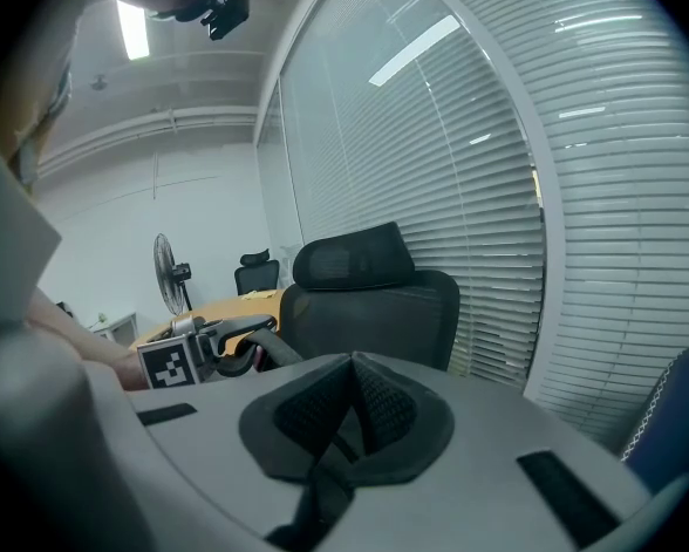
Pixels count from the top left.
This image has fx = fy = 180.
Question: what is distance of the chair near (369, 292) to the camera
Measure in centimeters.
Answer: About 45.3 cm from the camera.

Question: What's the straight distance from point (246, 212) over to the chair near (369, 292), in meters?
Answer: I get 2.071 m.

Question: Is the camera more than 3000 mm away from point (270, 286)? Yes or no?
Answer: No.

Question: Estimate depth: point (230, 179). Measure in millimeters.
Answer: I'd say 1801 mm.

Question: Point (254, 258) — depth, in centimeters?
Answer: Roughly 173.6 cm.

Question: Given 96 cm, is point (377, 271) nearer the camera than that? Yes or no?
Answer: Yes.

